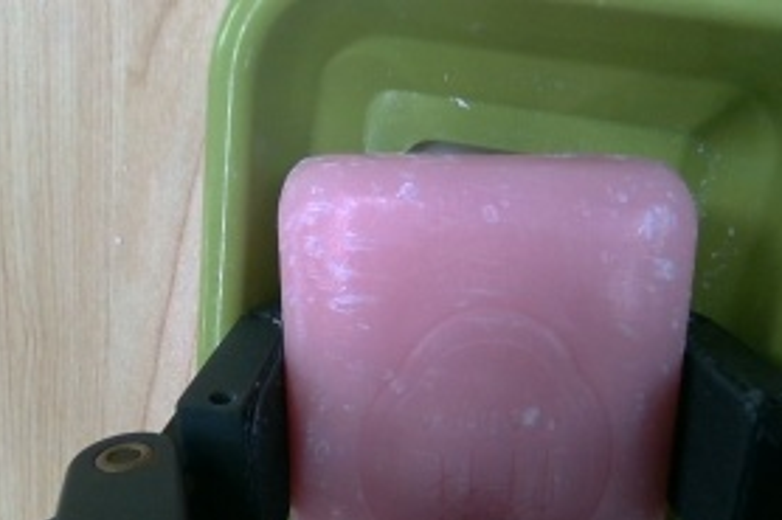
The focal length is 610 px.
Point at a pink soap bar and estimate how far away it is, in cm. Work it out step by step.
Pixel: (488, 274)
Edge pixels: (291, 414), (673, 414)
Apparent span = 673 - 291 = 382 px
Physical span: about 4.9 cm
Depth = focal length * physical span / apparent span = 610 * 4.9 / 382 = 7.8 cm
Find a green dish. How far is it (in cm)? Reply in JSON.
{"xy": [766, 91], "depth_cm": 8.7}
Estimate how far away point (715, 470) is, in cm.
7.4
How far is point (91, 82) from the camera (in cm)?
11.8
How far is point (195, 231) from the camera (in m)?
0.124
